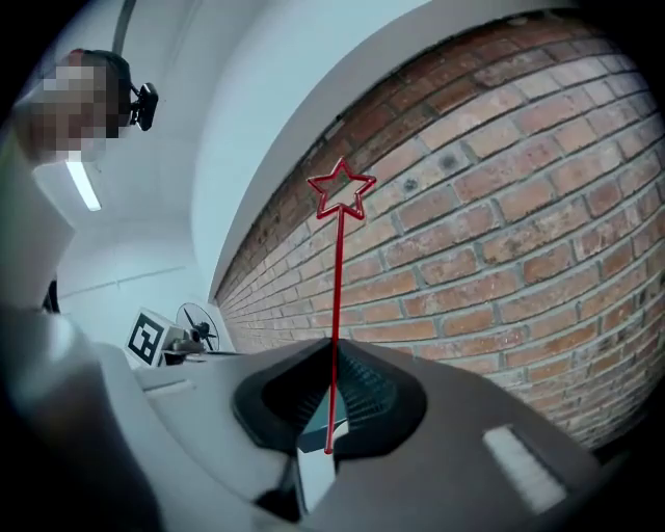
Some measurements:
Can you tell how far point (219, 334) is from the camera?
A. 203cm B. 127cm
A. 203cm
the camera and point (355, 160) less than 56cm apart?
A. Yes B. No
A. Yes
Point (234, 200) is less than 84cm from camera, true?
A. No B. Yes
B. Yes
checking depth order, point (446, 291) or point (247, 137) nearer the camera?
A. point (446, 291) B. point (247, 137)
A. point (446, 291)
